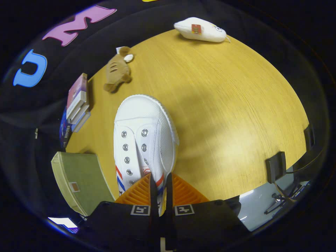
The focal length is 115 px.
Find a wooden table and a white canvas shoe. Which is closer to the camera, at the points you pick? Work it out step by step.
Wooden table: pixel (233, 115), depth ~ 22.6 cm
White canvas shoe: pixel (145, 140), depth ~ 12.4 cm
Depths: 12.4 < 22.6
Closer: white canvas shoe
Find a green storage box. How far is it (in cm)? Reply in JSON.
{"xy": [80, 178], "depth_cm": 28.3}
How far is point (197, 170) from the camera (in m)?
0.249
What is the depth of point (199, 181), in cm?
24.2
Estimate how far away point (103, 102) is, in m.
0.446
